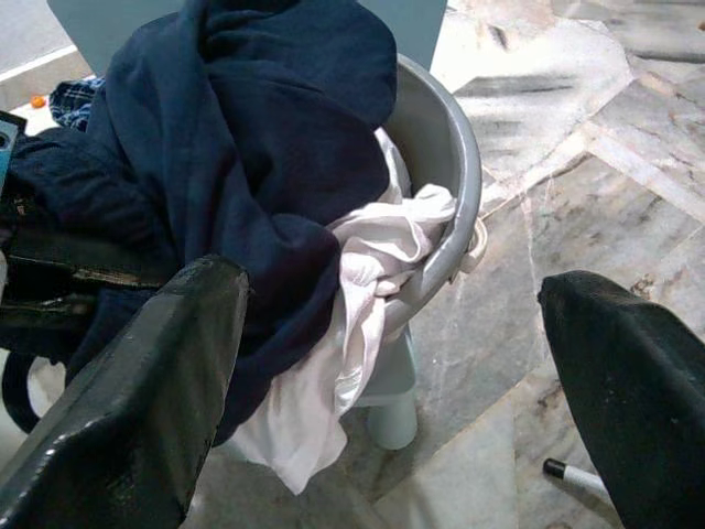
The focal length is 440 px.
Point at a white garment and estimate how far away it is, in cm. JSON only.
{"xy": [294, 435], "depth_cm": 25.0}
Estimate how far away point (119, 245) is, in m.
0.202
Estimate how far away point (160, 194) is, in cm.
21.4
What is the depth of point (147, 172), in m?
0.213
